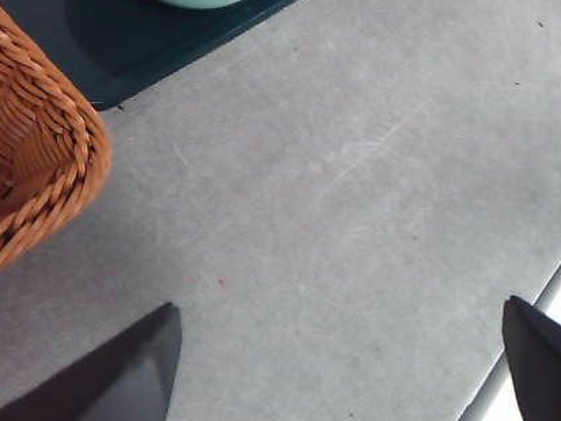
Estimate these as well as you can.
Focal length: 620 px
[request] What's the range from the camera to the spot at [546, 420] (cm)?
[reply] 9.9 centimeters
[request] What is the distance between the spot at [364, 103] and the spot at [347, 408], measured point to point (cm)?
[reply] 18.8 centimeters
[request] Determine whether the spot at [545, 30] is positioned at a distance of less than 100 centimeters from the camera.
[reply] Yep
